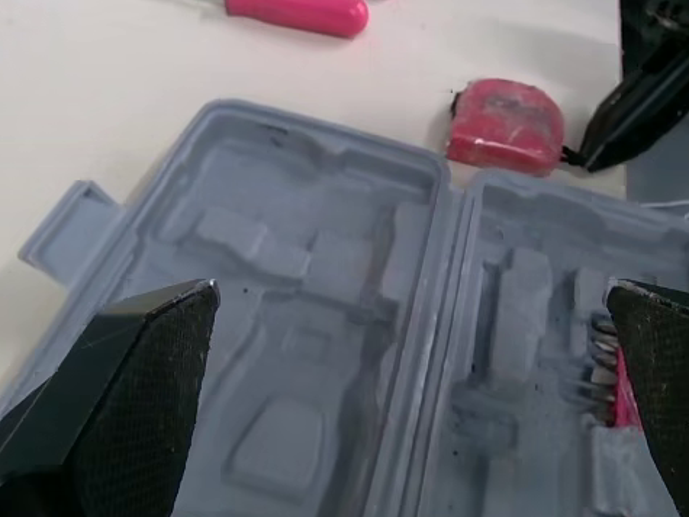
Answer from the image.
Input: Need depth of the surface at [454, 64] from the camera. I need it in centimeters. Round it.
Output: 34 cm, roughly.
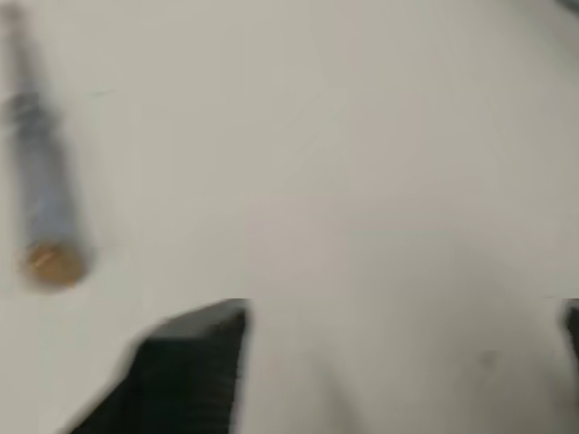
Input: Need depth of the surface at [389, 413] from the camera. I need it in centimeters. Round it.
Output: 15 cm, roughly.
